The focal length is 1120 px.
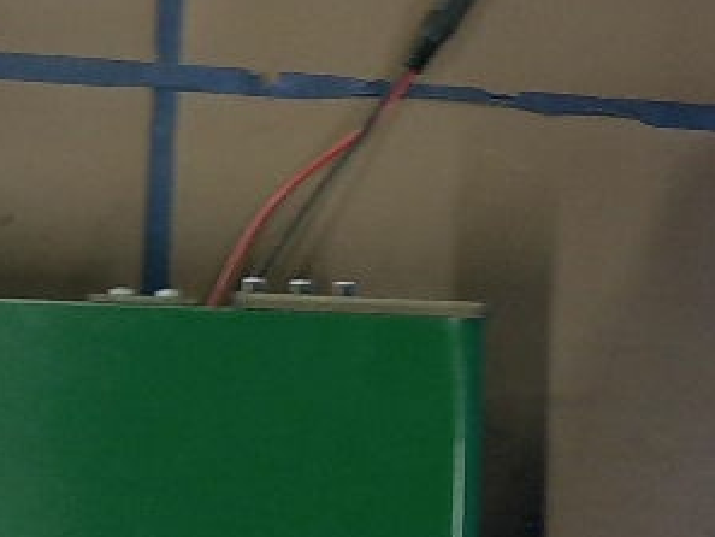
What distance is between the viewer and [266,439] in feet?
1.14

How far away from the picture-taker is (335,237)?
1.387ft

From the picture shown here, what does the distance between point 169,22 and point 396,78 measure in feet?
0.28

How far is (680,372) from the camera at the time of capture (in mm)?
431

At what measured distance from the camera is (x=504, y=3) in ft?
1.43

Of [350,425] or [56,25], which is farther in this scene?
[56,25]

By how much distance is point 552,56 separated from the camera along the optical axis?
435 millimetres

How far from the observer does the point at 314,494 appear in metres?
0.35

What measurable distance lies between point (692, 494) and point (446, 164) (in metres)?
0.16

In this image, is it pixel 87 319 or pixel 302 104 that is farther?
pixel 302 104

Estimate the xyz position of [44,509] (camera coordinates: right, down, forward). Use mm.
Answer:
(-97, 74, 340)

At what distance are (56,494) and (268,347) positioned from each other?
0.08m

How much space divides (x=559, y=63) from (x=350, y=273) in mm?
113

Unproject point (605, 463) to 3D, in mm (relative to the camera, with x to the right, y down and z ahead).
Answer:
(95, 75, 425)

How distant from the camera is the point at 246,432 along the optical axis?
347mm

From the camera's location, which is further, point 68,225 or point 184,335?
point 68,225

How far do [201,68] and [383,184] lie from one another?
8.0 centimetres

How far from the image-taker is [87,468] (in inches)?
13.48

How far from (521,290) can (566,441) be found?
2.38 inches

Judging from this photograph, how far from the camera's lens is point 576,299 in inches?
16.89

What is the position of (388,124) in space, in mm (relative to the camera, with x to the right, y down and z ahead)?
(12, -54, 428)
